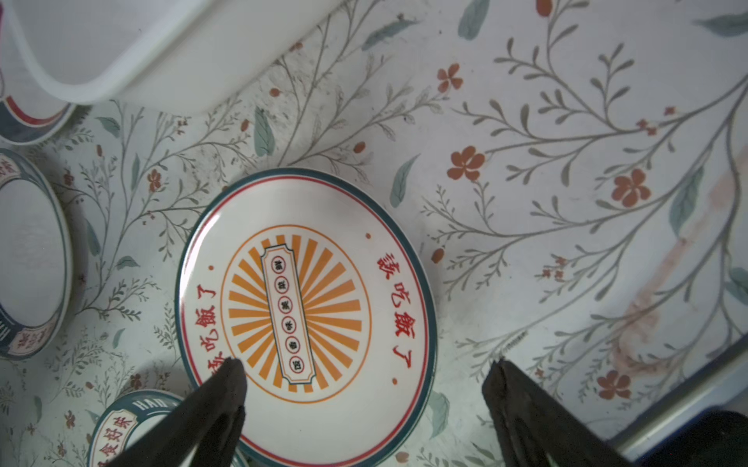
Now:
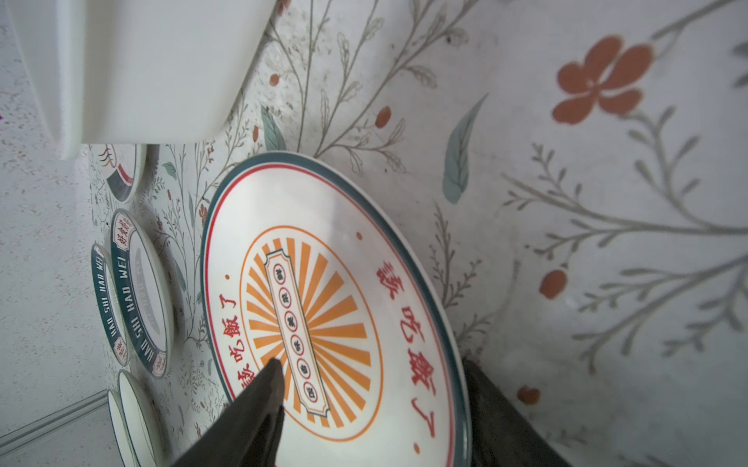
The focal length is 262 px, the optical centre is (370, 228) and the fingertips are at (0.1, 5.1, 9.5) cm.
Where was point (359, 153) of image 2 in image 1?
[338, 164]
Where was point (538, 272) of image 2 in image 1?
[432, 249]
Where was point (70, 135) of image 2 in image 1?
[113, 86]
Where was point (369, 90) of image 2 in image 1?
[353, 128]
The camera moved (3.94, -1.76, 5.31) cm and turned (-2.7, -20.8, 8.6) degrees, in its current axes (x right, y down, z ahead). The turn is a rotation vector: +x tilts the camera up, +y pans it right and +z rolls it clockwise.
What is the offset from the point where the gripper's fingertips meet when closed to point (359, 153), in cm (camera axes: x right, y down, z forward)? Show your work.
In image 1: (338, 164)
Lens distortion: small
Without the rotation = (338, 164) rotated by (2.7, 20.8, -8.6) degrees = (424, 148)
Parallax in x = 424 - 359 = 65 px
Pixels from centre = 424 - 370 = 54 px
Depth = (focal length * move right - pixels from centre * move ahead) / parallax = (262 * 3.94 - 54 * 5.31) / 65 = (1032.28 - 286.74) / 65 = 745.54 / 65 = 11.5 cm
Right of the camera: about -0.5 cm
Down from the camera: about -3.1 cm
Offset = (right, down, depth) - fingertips = (-0.5, -3.1, 11.5) - (0.1, 5.1, 9.5) = (-0.6, -8.2, 2.0) cm
Would the fingertips close on that exact spot? no
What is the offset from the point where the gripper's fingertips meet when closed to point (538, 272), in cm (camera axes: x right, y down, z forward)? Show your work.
In image 1: (432, 249)
Lens distortion: small
Without the rotation = (432, 249) rotated by (2.7, 20.8, -8.6) degrees = (549, 220)
Parallax in y = 220 - 272 = -52 px
Pixels from centre = 220 - 228 = -8 px
Depth = (focal length * move down - pixels from centre * move ahead) / parallax = (262 * (-1.76) - (-8) * 5.31) / (-52) = (-461.12 - (-42.48)) / (-52) = -418.64 / (-52) = 8.1 cm
Right of the camera: about 5.2 cm
Down from the camera: about 1.2 cm
Offset = (right, down, depth) - fingertips = (5.2, 1.2, 8.1) - (0.1, 5.1, 9.5) = (5.1, -3.9, -1.4) cm
Would the fingertips close on that exact spot? no
